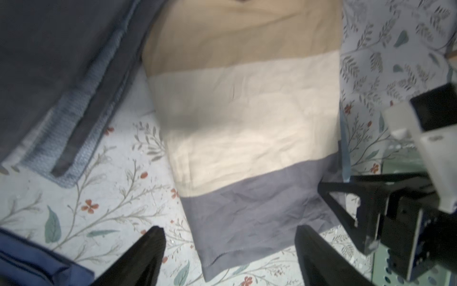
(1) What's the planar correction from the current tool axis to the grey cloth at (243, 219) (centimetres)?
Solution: Right by 1.9 cm, then down by 7.9 cm
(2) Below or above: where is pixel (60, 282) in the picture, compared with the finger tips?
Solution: Below
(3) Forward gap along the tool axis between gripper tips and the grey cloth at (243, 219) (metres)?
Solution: Approx. 0.072 m
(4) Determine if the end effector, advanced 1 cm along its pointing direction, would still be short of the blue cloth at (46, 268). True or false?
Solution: True
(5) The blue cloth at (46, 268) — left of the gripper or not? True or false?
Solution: True
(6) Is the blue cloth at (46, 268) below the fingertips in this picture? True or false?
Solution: True
